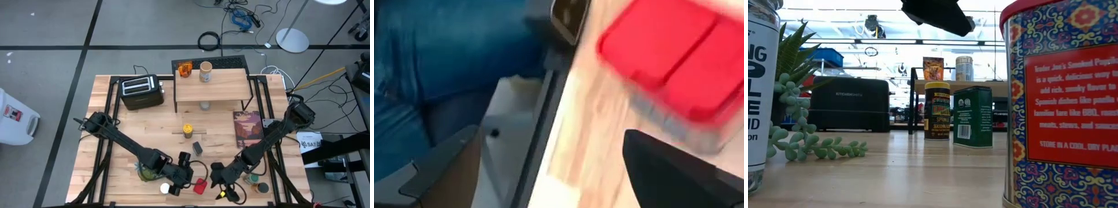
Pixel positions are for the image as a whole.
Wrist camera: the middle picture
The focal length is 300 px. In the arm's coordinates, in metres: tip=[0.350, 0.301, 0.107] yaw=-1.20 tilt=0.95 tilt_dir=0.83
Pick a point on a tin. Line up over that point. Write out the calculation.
Tin: pixel (689, 60)
Where the gripper would land: (628, 180)
Error right in the picture ~ 0.049 m
Error up in the picture ~ 0.032 m
Picture right, in the arm's axes = (cos(yaw), sin(yaw)) = (cos(-1.20), sin(-1.20)) = (0.362, -0.932)
Picture up, in the arm's axes = (-sin(yaw), cos(yaw)) = (0.932, 0.362)
Move = error right * picture right + error up * picture up = 0.049 * (0.362, -0.932) + 0.032 * (0.932, 0.362) = (0.048, -0.034) m
Target = tip + move = (0.350, 0.301) + (0.048, -0.034) = (0.398, 0.267) m
Distance to move = sqrt(0.048**2 + (-0.034)**2) = 0.059 m
Lined up to begin with (within 0.02 m)? 0.059 >= 0.02, so no
